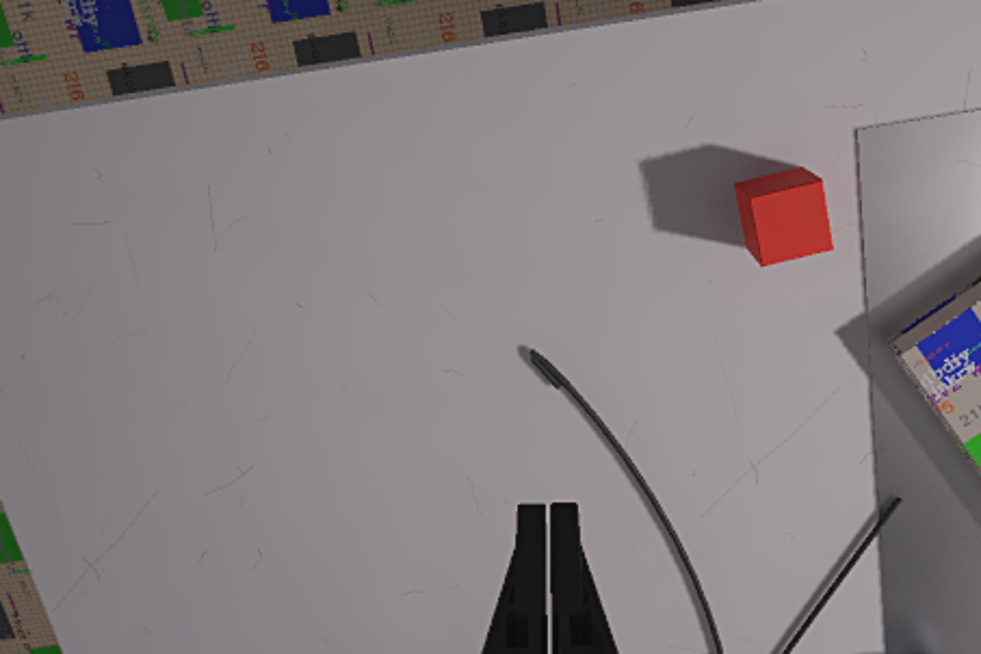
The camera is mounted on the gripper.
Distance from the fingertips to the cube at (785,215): 22.4 cm.
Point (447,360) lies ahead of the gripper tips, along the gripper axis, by 23.3 cm.
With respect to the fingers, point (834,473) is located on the right.
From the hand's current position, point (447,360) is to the left.
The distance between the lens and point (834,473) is 42.0 cm.
